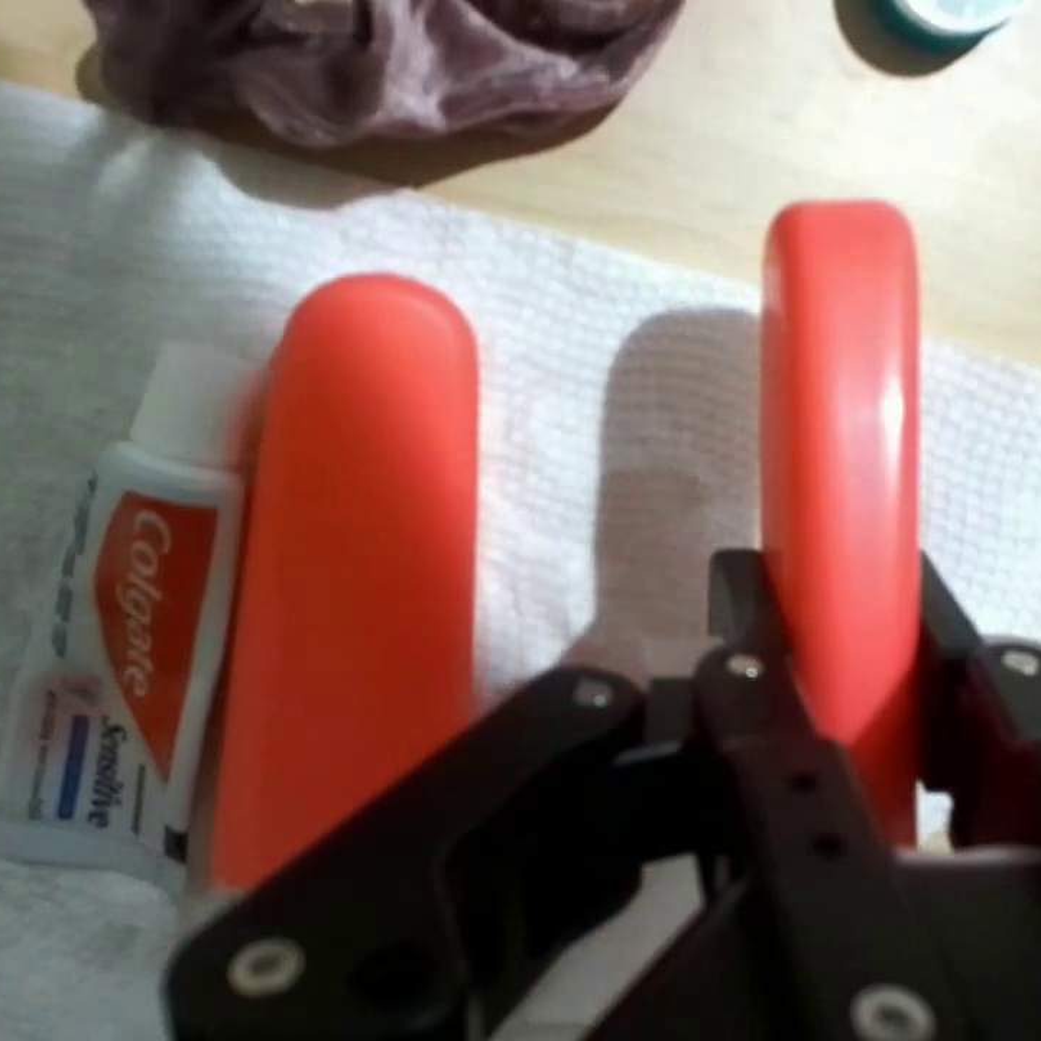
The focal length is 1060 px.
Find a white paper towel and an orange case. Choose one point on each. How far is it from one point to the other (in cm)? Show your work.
White paper towel: pixel (1020, 463), depth: about 21.7 cm
Orange case: pixel (839, 363), depth: about 14.1 cm
Difference across the image: about 5.2 cm
Depth difference = 21.7 - 14.1 = 7.6 cm
Total distance = sqrt(difference across the image^2 + depth difference^2) = sqrt(5.2^2 + 7.6^2) = 9.2 cm
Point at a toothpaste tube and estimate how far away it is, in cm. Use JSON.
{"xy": [140, 635], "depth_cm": 18.1}
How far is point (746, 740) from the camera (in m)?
0.106
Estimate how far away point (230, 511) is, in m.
0.180
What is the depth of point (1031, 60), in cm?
20.7
